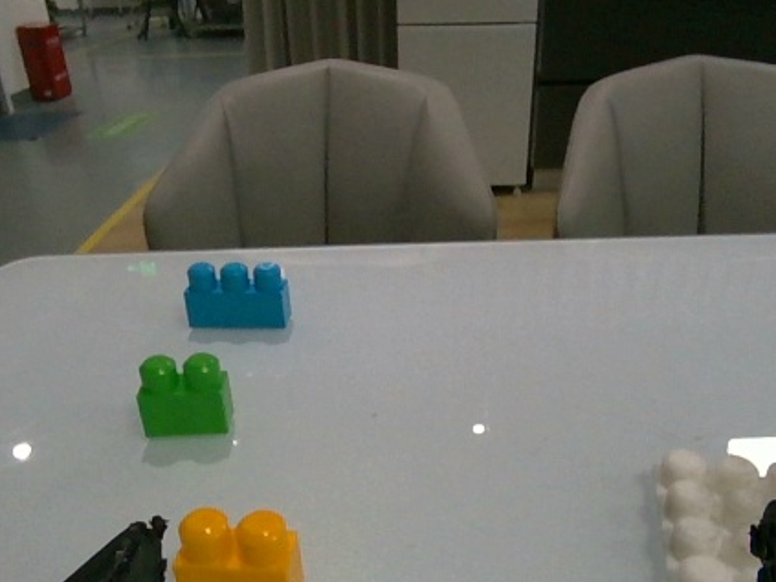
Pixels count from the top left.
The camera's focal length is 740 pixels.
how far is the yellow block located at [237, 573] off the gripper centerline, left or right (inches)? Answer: 3.2 in to the left
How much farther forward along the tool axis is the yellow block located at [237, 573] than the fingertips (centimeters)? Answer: approx. 20.1 cm
